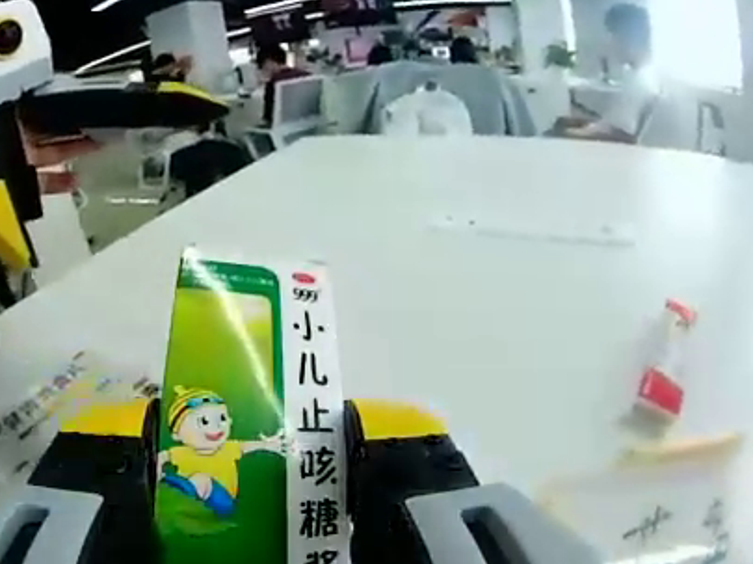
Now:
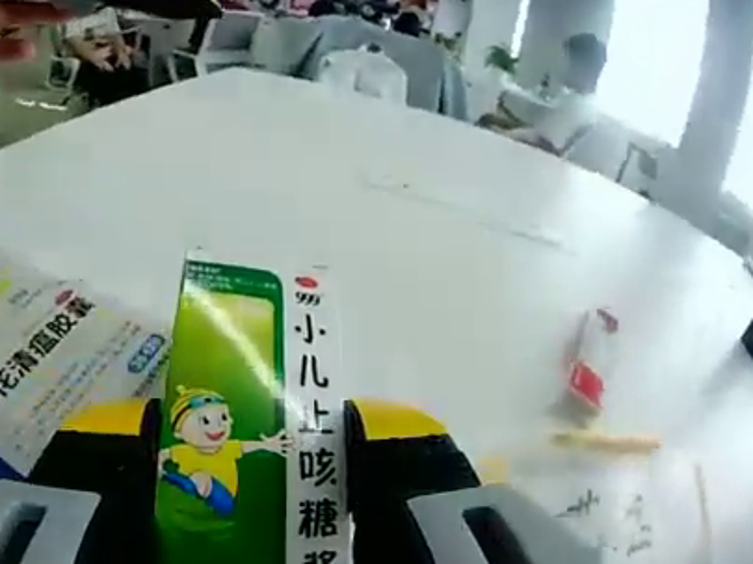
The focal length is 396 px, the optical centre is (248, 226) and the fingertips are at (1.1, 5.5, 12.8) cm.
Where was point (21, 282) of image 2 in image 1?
[105, 373]
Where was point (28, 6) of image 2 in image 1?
[73, 143]
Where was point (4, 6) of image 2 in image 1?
[53, 147]
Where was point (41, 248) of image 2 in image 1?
[125, 344]
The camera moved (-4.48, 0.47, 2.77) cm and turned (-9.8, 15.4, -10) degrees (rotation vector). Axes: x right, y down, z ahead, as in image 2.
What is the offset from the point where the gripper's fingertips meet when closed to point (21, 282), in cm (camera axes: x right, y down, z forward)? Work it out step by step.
Same point in image 1: (105, 373)
Lens distortion: too large to triangulate
Depth by eye ≈ 17.8 cm
Right of the camera ≈ -11.7 cm
Down from the camera ≈ 2.9 cm
From the fingertips = (right, down, depth) − fingertips = (-11.7, 2.9, 17.8) − (1.1, 5.5, 12.8) = (-12.8, -2.6, 5.0) cm
Would closing now pinch that exact spot? no
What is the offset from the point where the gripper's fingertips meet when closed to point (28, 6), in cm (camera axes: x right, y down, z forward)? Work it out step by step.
Same point in image 1: (73, 143)
Lens distortion: too large to triangulate
Depth by eye ≈ 18.4 cm
Right of the camera ≈ -13.3 cm
Down from the camera ≈ -13.2 cm
From the fingertips = (right, down, depth) − fingertips = (-13.3, -13.2, 18.4) − (1.1, 5.5, 12.8) = (-14.4, -18.7, 5.6) cm
Would closing now pinch that exact spot? no
